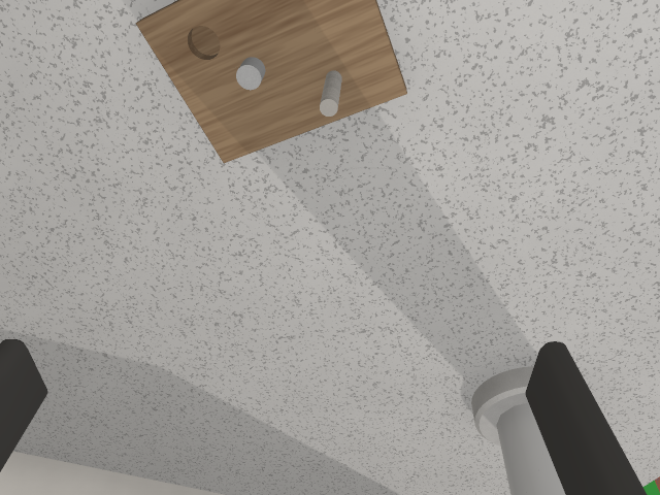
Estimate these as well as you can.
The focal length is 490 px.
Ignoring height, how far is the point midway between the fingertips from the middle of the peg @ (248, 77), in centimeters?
4.0 centimetres.
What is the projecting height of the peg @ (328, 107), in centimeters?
3.5 centimetres.
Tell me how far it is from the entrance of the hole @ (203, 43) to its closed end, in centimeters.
0.7 centimetres.
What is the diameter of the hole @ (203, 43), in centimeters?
1.5 centimetres.
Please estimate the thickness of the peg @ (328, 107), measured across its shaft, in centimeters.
0.8 centimetres.
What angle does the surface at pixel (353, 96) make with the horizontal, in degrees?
0°.
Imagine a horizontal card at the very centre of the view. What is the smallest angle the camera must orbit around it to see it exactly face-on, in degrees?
39°.
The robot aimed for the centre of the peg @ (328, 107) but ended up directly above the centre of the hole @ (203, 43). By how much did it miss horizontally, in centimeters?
6.3 centimetres.
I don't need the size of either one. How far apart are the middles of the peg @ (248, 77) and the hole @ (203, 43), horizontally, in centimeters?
2.5 centimetres.
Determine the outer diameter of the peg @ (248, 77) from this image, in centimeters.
1.2 centimetres.
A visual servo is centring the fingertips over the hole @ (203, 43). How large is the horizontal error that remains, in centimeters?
6.4 centimetres.
